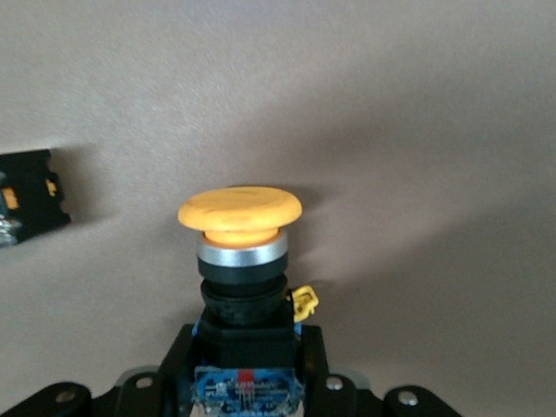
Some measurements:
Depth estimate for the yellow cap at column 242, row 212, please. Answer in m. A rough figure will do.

0.13

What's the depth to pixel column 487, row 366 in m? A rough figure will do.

0.16

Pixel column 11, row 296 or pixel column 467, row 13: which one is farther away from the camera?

pixel column 11, row 296

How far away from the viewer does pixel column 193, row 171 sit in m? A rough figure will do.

0.16

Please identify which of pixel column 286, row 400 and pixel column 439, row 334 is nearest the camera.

pixel column 286, row 400

